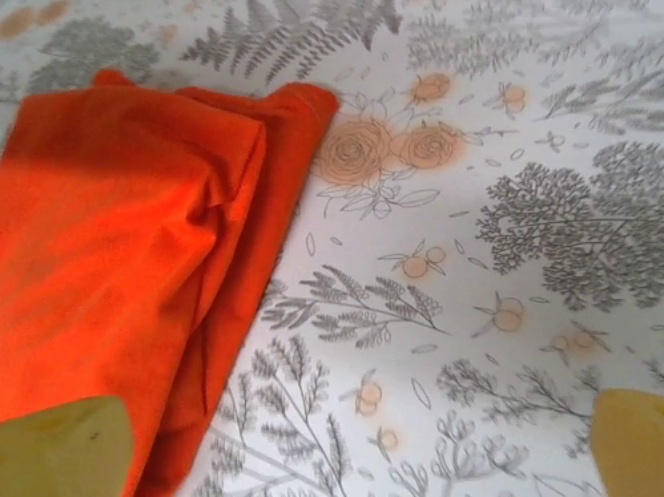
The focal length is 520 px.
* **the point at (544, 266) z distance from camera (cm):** 22.3
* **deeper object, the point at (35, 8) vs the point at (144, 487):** point at (35, 8)
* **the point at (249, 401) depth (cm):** 24.2
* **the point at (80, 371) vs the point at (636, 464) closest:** point at (636, 464)
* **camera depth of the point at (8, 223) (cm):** 27.9
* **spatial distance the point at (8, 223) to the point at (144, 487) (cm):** 15.5
